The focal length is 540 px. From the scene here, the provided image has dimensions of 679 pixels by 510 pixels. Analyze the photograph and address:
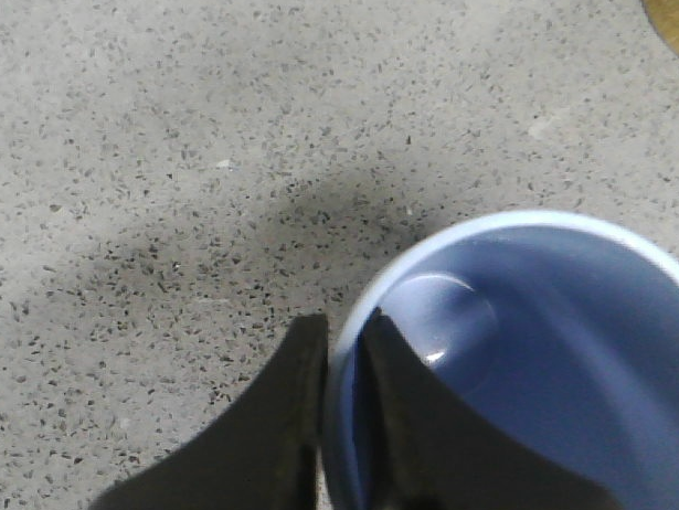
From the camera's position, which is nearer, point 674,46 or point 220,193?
point 220,193

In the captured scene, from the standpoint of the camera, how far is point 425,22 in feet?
0.730

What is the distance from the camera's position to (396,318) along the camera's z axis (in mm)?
186

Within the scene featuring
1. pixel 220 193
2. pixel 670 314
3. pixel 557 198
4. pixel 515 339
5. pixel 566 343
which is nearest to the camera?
pixel 670 314

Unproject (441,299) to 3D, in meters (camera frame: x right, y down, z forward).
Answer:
(0.035, 0.015, 0.187)

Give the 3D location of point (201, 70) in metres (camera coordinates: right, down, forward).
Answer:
(-0.053, -0.071, 0.206)

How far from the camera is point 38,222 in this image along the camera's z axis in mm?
194

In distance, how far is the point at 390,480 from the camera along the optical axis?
71 mm

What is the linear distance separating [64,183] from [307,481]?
15.9cm

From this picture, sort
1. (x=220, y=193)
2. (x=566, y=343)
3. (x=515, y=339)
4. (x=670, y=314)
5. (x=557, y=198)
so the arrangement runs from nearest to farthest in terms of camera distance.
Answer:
(x=670, y=314) < (x=566, y=343) < (x=515, y=339) < (x=220, y=193) < (x=557, y=198)

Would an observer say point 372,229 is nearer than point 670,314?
No

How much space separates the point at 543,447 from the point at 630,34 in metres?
0.184

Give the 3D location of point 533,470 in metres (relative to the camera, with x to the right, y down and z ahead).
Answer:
(0.023, 0.026, 0.067)

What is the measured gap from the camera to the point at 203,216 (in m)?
0.203

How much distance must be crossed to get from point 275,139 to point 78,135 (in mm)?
71

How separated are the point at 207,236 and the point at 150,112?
0.052 metres

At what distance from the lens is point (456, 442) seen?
0.240 feet

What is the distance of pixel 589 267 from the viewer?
0.135m

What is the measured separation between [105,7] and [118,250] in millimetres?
92

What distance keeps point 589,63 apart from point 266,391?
21.5 centimetres

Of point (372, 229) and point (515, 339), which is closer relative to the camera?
point (515, 339)

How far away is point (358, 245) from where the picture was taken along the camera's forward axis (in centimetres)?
21.1

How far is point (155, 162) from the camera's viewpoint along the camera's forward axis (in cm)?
20.1
